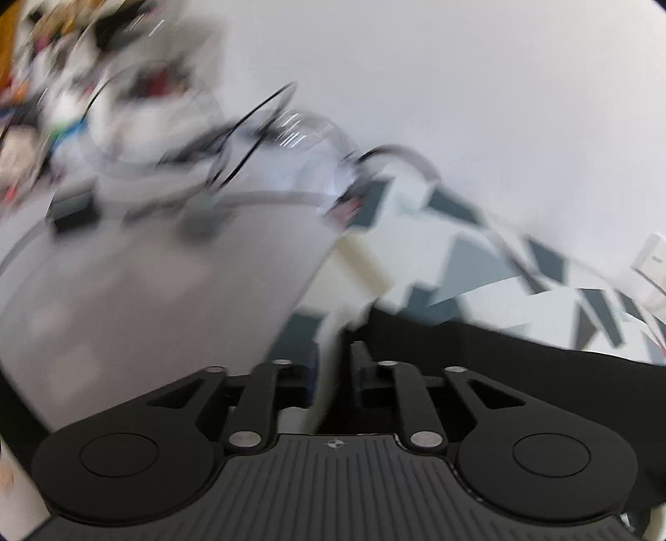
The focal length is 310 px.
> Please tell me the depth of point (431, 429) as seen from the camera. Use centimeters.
approximately 6.5 cm
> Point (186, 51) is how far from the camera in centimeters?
approximately 38.3 cm
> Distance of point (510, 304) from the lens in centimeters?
approximately 32.5 cm
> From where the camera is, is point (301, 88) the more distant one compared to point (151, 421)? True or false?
true
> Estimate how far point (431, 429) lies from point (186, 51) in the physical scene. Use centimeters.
approximately 59.9 cm
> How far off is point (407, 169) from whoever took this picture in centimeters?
approximately 48.7 cm
